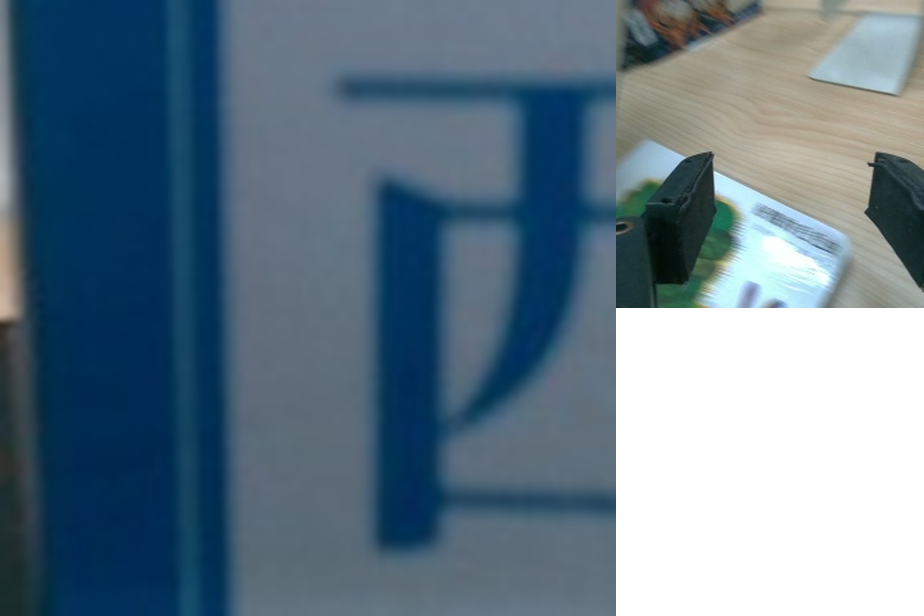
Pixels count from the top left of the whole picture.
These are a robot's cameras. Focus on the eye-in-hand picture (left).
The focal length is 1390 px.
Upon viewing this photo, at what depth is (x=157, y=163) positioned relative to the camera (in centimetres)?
4.9

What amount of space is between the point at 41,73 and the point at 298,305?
0.01 meters

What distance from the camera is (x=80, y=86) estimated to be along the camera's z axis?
0.160 feet

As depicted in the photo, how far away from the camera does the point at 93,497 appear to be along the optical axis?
0.05 m

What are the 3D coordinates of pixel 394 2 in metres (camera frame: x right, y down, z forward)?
(0.003, -0.010, 0.046)

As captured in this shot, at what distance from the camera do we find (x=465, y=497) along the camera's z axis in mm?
51

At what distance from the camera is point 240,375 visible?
0.167ft

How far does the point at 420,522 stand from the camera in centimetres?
5.2

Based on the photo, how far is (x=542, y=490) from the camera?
0.167 feet

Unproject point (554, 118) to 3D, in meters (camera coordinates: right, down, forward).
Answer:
(0.008, -0.006, 0.047)

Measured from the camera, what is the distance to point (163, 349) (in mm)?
51

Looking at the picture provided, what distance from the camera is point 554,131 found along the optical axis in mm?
47

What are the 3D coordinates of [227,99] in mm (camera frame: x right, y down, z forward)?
(-3, -7, 48)

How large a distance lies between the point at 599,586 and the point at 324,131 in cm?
1.9
